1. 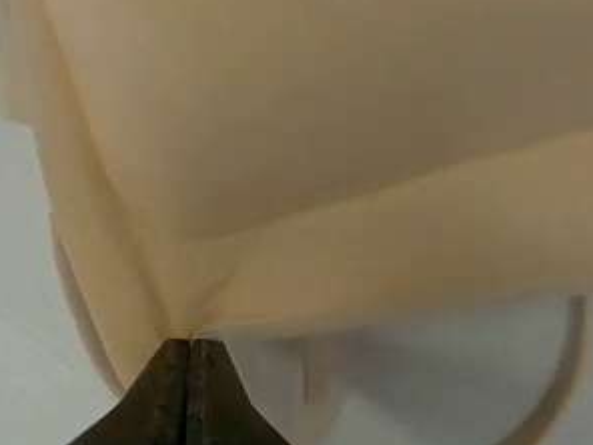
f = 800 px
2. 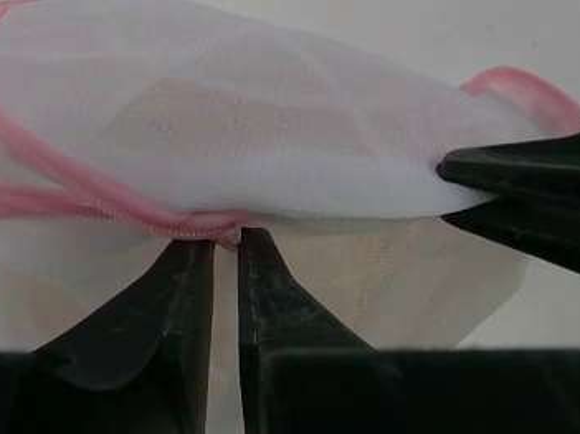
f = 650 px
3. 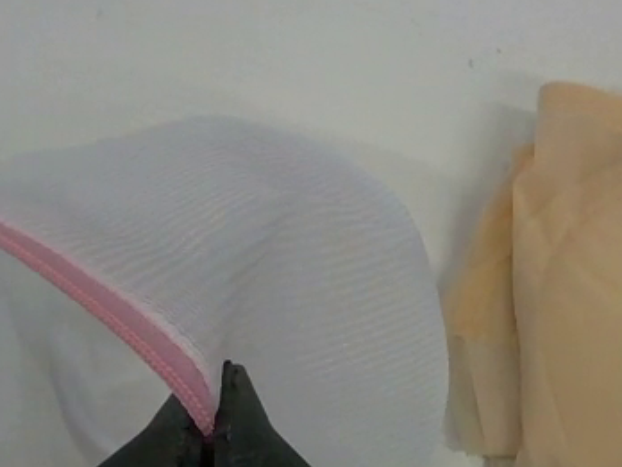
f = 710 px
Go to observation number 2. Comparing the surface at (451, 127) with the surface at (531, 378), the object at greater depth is the surface at (451, 127).
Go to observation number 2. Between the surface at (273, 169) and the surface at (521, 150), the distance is two inches.
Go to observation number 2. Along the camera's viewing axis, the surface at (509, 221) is five inches out.
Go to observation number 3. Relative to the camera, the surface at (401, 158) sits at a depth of thirteen inches.
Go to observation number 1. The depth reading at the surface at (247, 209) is six inches.
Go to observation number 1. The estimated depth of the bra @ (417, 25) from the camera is five inches.
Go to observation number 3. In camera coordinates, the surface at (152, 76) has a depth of fourteen inches.
